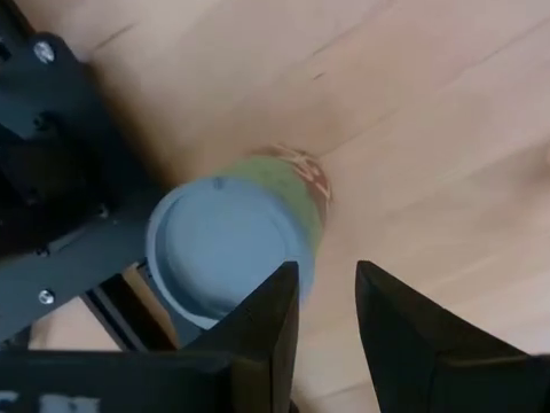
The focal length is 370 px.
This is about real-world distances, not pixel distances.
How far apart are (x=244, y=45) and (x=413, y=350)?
17.4 cm

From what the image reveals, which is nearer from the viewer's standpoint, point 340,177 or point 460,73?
point 460,73

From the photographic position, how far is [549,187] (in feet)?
0.599

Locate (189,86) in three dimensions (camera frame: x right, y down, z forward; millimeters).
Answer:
(-47, -66, 207)

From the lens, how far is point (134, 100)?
0.217 metres

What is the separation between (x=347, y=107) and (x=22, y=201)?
0.158 metres

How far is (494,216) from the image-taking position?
0.193 meters

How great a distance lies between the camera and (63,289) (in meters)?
0.246

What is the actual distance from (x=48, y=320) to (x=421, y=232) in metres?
0.273

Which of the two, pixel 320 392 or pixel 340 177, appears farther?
pixel 320 392

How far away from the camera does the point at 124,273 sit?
25.5cm

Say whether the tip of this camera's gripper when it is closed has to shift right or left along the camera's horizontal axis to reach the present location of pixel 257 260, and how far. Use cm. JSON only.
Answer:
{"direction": "left", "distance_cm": 2.1}

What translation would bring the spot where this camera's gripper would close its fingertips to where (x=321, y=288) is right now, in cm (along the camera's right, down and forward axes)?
(1.4, 3.1, 12.0)

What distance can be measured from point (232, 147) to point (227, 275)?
0.092 metres

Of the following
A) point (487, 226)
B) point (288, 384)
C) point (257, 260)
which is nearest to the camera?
point (288, 384)

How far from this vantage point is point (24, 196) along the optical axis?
0.165 meters

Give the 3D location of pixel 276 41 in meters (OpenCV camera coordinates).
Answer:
(0.001, -0.084, 0.190)

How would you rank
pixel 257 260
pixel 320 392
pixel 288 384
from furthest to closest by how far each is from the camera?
pixel 320 392
pixel 257 260
pixel 288 384

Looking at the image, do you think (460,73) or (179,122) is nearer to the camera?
(460,73)

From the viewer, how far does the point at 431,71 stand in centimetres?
17.8

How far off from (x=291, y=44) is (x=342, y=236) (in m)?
0.108

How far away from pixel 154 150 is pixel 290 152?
0.273 ft

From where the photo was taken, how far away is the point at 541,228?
190mm

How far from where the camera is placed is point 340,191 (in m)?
0.207

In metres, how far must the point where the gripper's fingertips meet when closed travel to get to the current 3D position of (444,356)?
0.054

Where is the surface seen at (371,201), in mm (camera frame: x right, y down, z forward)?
(54, -3, 205)

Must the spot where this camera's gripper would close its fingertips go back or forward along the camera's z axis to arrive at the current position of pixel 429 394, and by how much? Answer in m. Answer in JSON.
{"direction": "back", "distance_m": 0.050}
